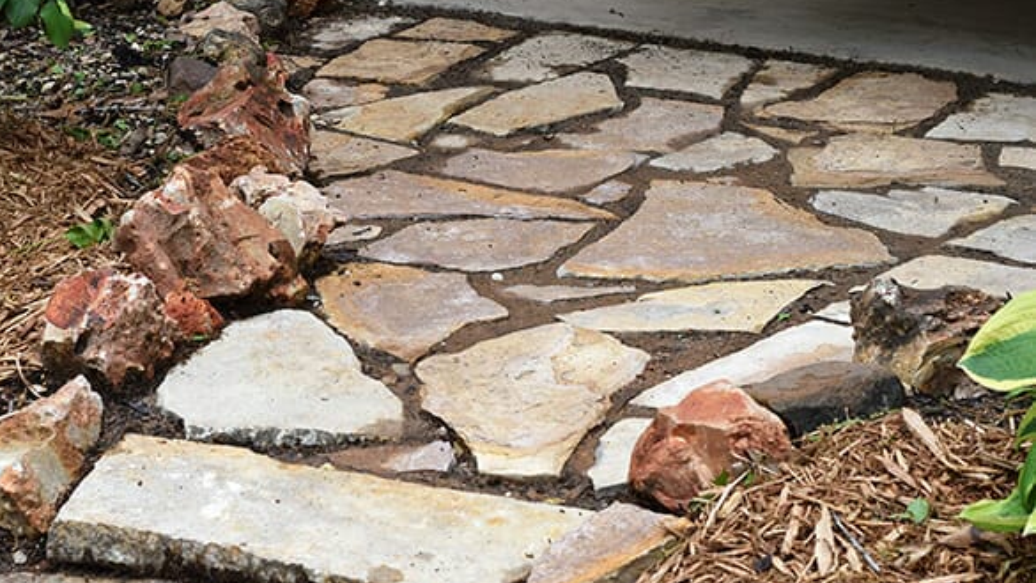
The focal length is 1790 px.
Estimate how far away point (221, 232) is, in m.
3.17
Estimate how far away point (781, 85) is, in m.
4.56
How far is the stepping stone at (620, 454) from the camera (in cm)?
269.7
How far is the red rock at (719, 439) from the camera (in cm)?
244.5
